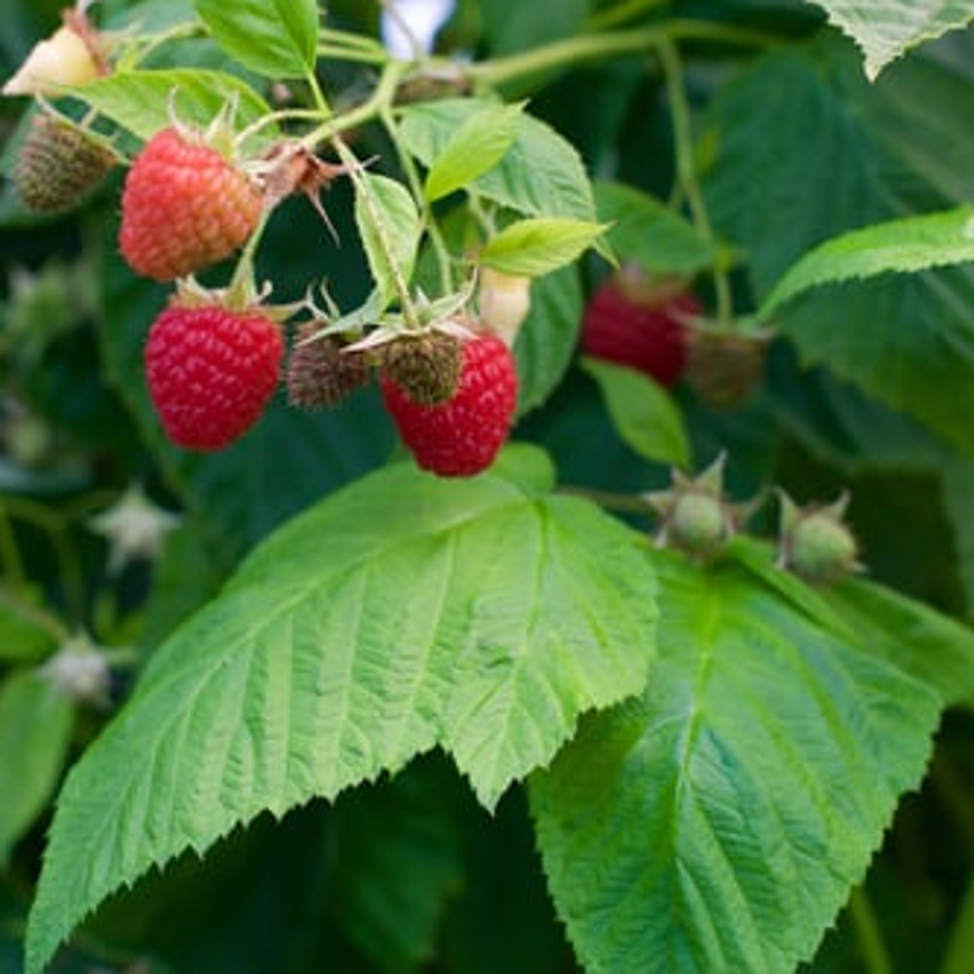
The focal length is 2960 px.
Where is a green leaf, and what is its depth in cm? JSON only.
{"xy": [870, 185], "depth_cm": 52.7}
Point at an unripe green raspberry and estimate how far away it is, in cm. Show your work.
Location: (59, 165)
Edges: (19, 194), (97, 138)
Apparent span = sqrt((97 - 19)^2 + (194 - 138)^2) = 96 px
Actual span: about 1.5 cm
Distance from the camera = focal length * actual span / apparent span = 2960 * 1.5 / 96 = 46.2 cm
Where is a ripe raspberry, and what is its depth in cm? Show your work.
Location: (185, 206)
Edges: (147, 276), (214, 150)
Apparent span = sqrt((214 - 147)^2 + (276 - 150)^2) = 143 px
Actual span: about 2.0 cm
Distance from the camera = focal length * actual span / apparent span = 2960 * 2.0 / 143 = 41.4 cm
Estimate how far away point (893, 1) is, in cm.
47.7
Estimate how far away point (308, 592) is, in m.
0.46
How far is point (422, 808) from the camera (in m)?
0.57
